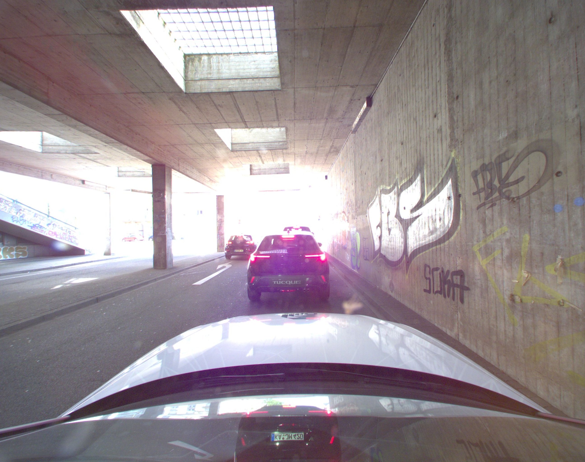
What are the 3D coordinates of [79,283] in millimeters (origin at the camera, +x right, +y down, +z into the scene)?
(-6703, 1629, 6750)

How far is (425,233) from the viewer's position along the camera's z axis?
3454 millimetres

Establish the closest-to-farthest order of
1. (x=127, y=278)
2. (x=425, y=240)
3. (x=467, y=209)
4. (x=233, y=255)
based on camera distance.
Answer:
(x=467, y=209)
(x=425, y=240)
(x=127, y=278)
(x=233, y=255)

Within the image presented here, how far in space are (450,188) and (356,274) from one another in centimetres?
459

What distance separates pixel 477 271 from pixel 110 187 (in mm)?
20565

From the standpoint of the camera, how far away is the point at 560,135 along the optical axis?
5.55 feet

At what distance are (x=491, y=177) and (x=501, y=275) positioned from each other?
1.00 meters

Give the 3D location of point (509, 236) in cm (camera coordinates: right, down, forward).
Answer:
(204, 6, 210)

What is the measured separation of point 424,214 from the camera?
11.2 feet

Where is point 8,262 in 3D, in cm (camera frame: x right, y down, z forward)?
(-1580, 176, 1202)

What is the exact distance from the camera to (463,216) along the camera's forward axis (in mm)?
2662

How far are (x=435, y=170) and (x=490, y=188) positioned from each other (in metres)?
0.98

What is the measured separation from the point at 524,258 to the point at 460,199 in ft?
3.17

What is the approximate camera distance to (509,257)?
2.10 meters

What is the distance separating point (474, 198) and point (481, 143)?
23.3 inches

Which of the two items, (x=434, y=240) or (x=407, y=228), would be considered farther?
(x=407, y=228)

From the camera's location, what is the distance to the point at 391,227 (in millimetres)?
4661

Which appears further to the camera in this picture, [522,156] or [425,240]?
[425,240]

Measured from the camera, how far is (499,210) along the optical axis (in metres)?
2.20

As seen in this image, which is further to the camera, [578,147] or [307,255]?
[307,255]

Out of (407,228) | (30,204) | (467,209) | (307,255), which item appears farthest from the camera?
(30,204)

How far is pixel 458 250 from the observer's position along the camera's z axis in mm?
2770

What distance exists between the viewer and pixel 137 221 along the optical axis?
4703 centimetres
